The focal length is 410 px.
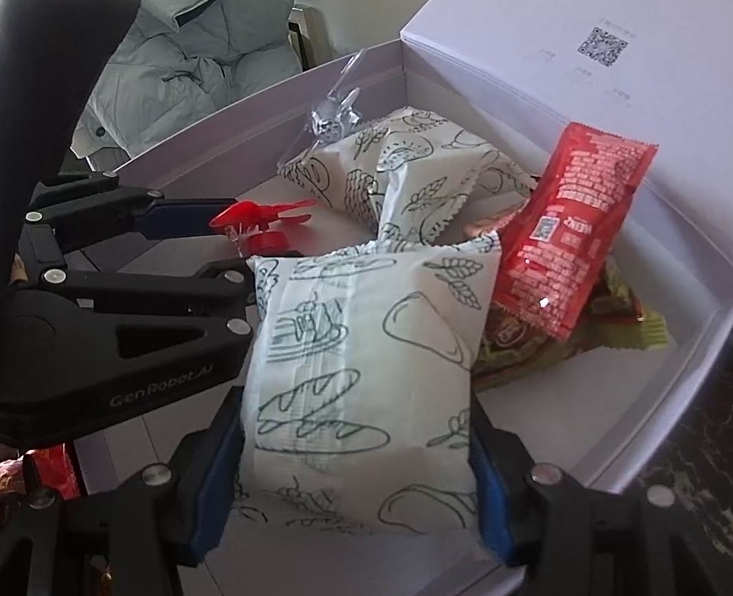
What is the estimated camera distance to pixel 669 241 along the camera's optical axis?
0.13m

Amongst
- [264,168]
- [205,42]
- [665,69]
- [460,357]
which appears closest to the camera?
[460,357]

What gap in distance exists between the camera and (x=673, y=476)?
124 millimetres

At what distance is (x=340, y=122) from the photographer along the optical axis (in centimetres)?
17.5

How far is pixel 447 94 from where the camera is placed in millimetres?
205

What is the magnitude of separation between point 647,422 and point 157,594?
134 mm

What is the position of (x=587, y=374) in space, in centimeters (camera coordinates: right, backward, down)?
(9.1, -15.0, 3.1)

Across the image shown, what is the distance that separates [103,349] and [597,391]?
0.17 meters

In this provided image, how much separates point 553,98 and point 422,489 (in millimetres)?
163

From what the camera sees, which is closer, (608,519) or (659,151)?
(608,519)

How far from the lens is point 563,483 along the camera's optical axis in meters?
0.07

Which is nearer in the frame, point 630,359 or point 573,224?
point 573,224

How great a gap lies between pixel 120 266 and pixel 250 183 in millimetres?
91

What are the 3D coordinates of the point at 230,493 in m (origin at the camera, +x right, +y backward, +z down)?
(-0.032, -0.086, 0.046)

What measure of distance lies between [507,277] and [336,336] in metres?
0.06

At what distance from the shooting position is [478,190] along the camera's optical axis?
0.516ft

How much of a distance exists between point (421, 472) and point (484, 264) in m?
0.06

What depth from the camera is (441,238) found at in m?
0.16

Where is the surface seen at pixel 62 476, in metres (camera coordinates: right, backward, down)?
(-0.143, -0.142, 0.086)

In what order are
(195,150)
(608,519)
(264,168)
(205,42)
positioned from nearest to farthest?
1. (608,519)
2. (195,150)
3. (264,168)
4. (205,42)

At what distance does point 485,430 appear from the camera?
0.304 feet

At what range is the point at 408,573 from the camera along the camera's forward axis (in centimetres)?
12.1

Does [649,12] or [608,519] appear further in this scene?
[649,12]
